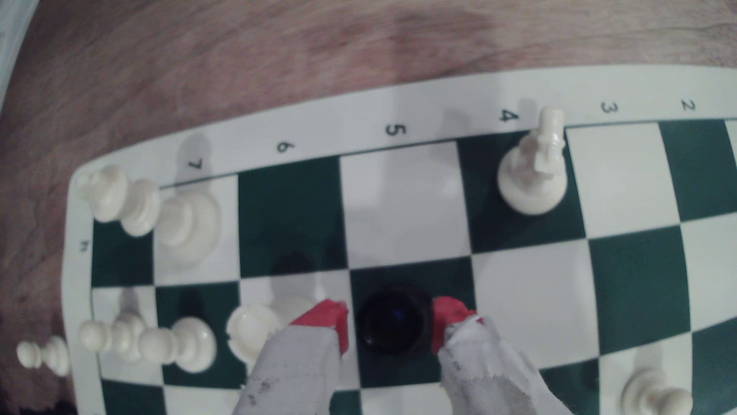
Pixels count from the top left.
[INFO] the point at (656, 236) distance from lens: 13.4 centimetres.
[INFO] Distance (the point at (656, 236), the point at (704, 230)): 2.3 centimetres.
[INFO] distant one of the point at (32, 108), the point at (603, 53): The point at (32, 108).
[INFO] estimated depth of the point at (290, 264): 15.0 centimetres.
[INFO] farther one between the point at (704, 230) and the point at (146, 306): The point at (146, 306).
